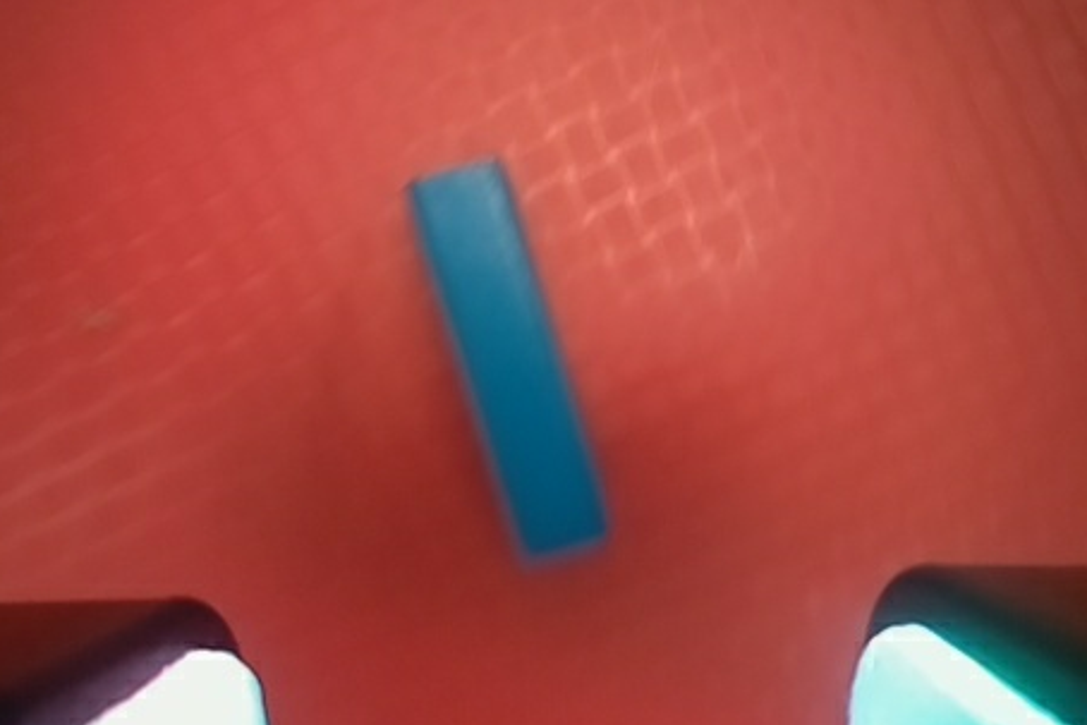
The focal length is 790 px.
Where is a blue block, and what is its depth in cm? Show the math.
Position in the image: (506, 357)
Edge pixels: (451, 172), (571, 553)
Apparent span = sqrt((571 - 451)^2 + (553 - 172)^2) = 399 px
Actual span ≈ 6.8 cm
Distance from the camera = focal length * actual span / apparent span = 790 * 6.8 / 399 = 13.5 cm
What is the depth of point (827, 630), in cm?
16.2
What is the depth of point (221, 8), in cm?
14.9
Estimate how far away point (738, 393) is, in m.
0.157
